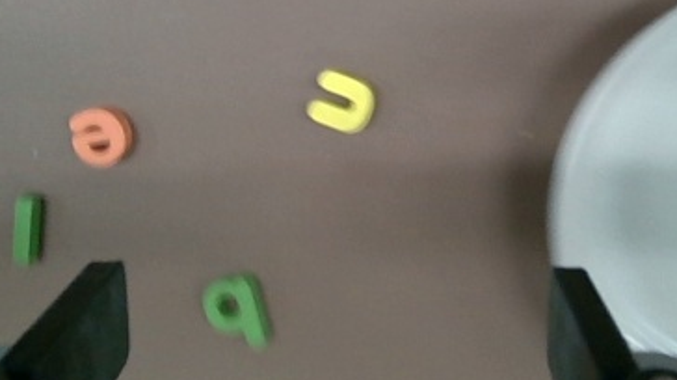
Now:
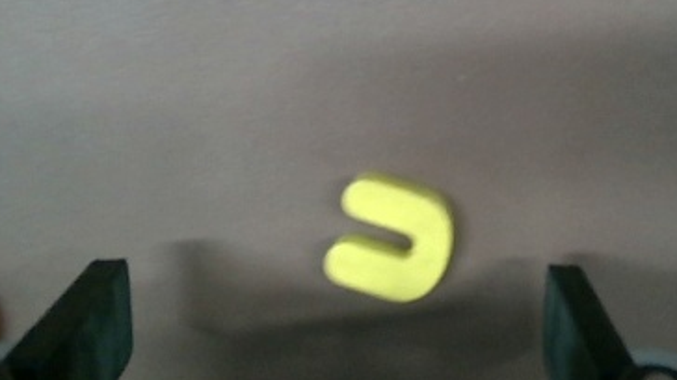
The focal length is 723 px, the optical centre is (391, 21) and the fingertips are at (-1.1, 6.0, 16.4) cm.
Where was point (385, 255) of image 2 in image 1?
[339, 109]
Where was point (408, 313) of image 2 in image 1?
[350, 139]
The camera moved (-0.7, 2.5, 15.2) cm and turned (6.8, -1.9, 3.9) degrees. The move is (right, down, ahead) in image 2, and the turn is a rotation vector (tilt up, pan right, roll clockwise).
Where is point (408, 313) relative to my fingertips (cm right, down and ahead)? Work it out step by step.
Match in image 1: (350, 139)
Lens distortion: small
Without the rotation = (350, 139) rotated by (-6.8, 1.9, -3.9) degrees = (385, 231)
Parallax in y = 231 - 313 = -82 px
Pixels from centre = 231 - 21 = 210 px
Depth = (focal length · move down - pixels from centre · move ahead) / parallax = (723 · 2.5 - 210 · 15.2) / (-82) = (1807.5 - 3192) / (-82) = -1384.5 / (-82) = 16.9 cm
Right of the camera = (x - centre x) · depth / focal length = (408 - 391) · 16.9 / 723 = 0.4 cm
Down from the camera = (y - centre y) · depth / focal length = (313 - 21) · 16.9 / 723 = 6.8 cm
Offset = (right, down, depth) - fingertips = (0.4, 6.8, 16.9) - (-1.1, 6.0, 16.4) = (1.5, 0.8, 0.5) cm
Would the fingertips close on that exact spot? yes
